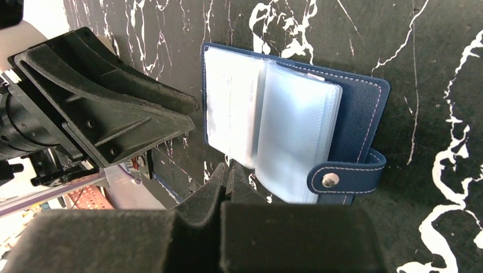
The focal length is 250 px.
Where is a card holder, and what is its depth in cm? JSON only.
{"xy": [282, 103], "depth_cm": 16.2}
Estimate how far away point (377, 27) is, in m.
0.127
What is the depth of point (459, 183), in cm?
12.2
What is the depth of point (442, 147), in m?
0.123
